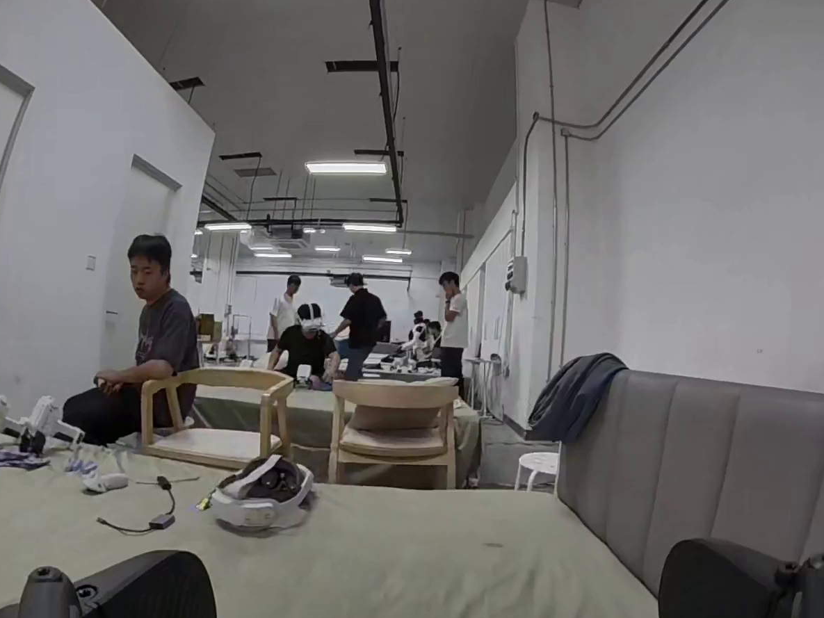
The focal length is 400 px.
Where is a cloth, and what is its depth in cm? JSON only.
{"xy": [581, 381], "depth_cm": 86.1}
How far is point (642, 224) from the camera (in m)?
2.842
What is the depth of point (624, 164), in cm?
304.7
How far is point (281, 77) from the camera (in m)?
5.131
